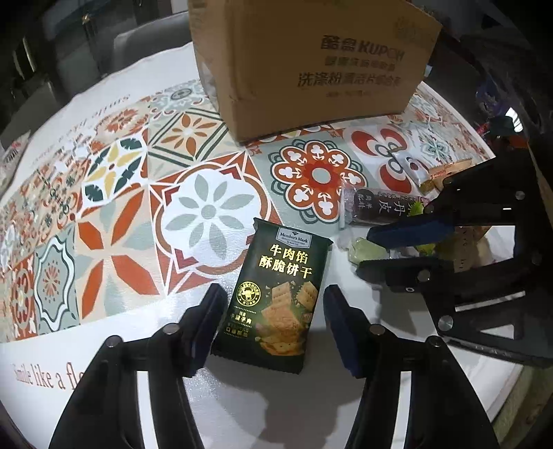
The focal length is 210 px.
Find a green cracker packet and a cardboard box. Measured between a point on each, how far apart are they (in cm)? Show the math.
Green cracker packet: pixel (263, 331), depth ≈ 10.7 cm
Cardboard box: pixel (279, 64), depth ≈ 11.0 cm
Offset across the image ≈ 16.8 cm
Depth offset = 11.0 − 10.7 = 0.3 cm
Total distance = √(offset across the image² + depth offset²) = √(16.8² + 0.3²) = 16.8 cm
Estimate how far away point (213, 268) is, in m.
0.130
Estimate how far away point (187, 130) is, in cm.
18.2
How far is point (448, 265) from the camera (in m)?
0.076
